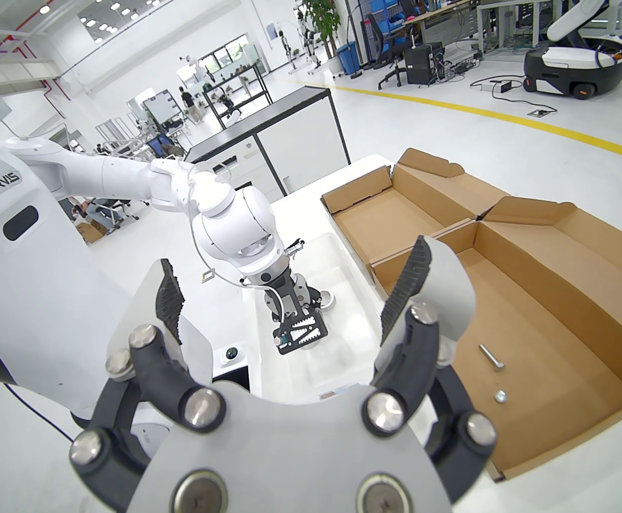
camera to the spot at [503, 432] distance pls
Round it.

0.3 m

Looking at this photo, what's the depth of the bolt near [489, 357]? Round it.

0.4 m

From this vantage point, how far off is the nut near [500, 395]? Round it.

0.3 m

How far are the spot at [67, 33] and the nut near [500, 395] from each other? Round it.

8.0 m

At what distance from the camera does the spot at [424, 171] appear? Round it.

0.7 m

